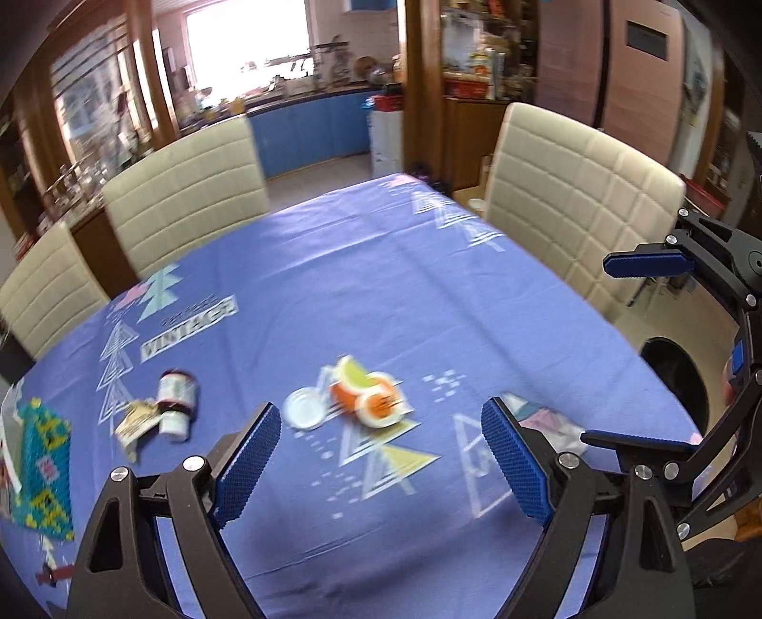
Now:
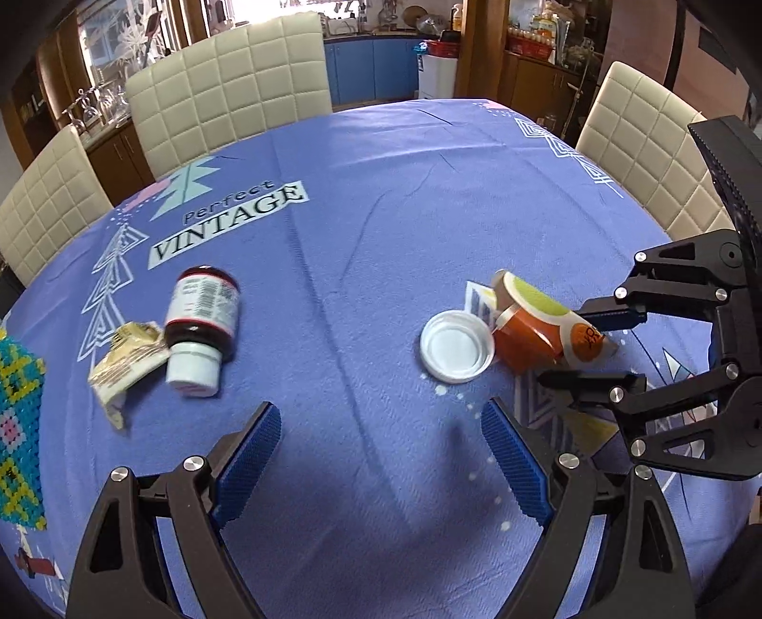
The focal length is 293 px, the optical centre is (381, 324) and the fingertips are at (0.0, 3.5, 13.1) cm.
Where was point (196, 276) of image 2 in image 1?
[171, 375]
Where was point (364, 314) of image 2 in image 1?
[261, 392]
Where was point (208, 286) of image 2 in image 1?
[178, 381]
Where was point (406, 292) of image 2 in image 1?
[285, 377]
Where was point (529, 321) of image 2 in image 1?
[342, 394]
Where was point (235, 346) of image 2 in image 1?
[196, 412]
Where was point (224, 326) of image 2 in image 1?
[187, 403]
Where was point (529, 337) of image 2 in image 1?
[345, 403]
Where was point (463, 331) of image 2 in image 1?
[311, 400]
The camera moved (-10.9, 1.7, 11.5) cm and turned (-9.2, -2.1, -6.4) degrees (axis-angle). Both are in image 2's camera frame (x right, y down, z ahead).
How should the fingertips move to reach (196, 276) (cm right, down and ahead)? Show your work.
Same point in image 1: (171, 375)
Lens distortion: too large to triangulate
Depth ~ 14.3 cm
Right of the camera ~ -10.7 cm
Down from the camera ~ -2.8 cm
Offset = (right, down, depth) - fingertips = (-10.7, -2.8, 14.3) - (0.0, 3.5, 13.1) = (-10.7, -6.3, 1.2) cm
Between the fingers? no
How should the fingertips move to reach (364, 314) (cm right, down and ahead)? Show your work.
Same point in image 1: (261, 392)
Lens distortion: too large to triangulate
Depth ~ 17.8 cm
Right of the camera = (x - centre x) * depth / focal length = (364 - 381) * 17.8 / 293 = -1.0 cm
Down from the camera = (y - centre y) * depth / focal length = (314 - 324) * 17.8 / 293 = -0.6 cm
Offset = (right, down, depth) - fingertips = (-1.0, -0.6, 17.8) - (0.0, 3.5, 13.1) = (-1.0, -4.1, 4.7) cm
Between the fingers? no
